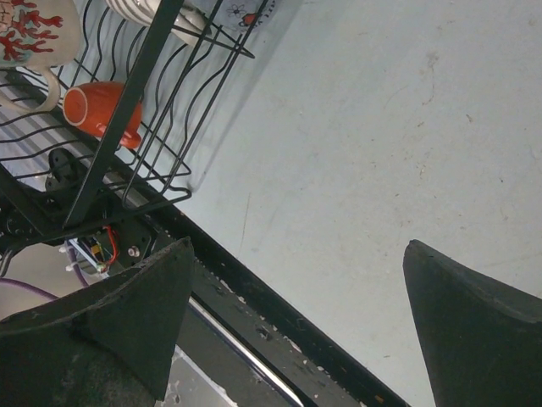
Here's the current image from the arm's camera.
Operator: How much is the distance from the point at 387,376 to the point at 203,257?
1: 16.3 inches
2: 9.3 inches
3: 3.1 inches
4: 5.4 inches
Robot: 2
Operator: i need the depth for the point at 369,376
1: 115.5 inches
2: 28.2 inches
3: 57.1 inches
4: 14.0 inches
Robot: 4
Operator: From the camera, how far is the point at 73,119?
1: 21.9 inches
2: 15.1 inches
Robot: 2
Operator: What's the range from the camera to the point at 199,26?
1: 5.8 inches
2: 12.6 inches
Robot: 2
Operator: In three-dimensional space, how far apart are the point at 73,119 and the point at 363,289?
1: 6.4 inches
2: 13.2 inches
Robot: 2
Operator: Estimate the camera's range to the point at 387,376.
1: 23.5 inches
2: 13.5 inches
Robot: 2
